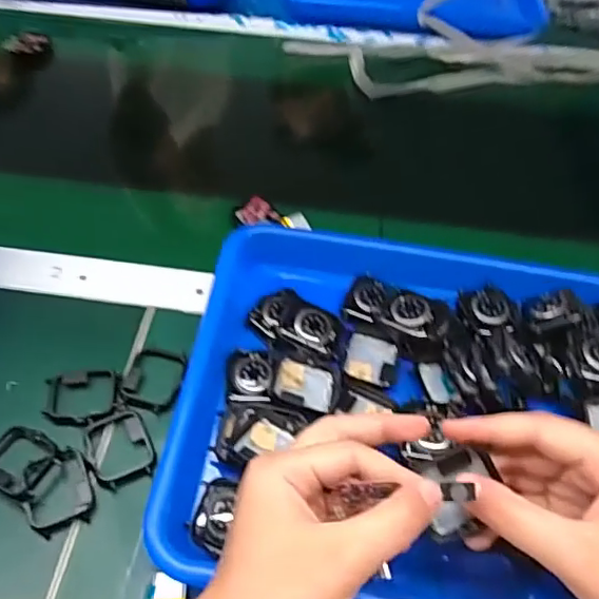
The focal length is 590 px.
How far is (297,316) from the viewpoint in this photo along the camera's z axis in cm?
38.7

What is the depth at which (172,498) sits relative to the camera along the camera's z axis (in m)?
0.316

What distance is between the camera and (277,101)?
49.93 inches

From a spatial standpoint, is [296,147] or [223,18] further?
[296,147]

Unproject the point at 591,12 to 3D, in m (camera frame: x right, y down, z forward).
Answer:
(0.351, -0.347, 0.728)

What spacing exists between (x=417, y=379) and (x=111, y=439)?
0.643 feet

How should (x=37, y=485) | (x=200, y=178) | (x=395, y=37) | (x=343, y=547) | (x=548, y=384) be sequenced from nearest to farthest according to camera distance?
(x=343, y=547) → (x=37, y=485) → (x=548, y=384) → (x=395, y=37) → (x=200, y=178)

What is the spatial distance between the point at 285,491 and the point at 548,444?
0.120 metres

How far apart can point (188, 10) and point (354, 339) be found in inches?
21.61

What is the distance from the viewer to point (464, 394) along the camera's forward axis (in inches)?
14.49

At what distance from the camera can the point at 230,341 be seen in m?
0.390

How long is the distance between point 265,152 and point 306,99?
0.453 m

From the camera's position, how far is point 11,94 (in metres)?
1.412

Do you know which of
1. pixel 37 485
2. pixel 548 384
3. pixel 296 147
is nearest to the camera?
pixel 37 485

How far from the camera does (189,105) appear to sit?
60.49 inches

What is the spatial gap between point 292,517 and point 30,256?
32.5 centimetres

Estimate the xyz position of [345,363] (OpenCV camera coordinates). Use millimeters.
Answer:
(30, 42, 389)

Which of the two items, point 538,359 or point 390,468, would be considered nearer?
point 390,468

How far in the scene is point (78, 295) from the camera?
438 millimetres

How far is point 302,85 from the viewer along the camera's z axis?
49.92 inches

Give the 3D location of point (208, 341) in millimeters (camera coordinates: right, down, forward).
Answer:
(-57, 26, 369)

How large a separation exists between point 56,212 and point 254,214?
369 mm

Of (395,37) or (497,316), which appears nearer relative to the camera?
(497,316)
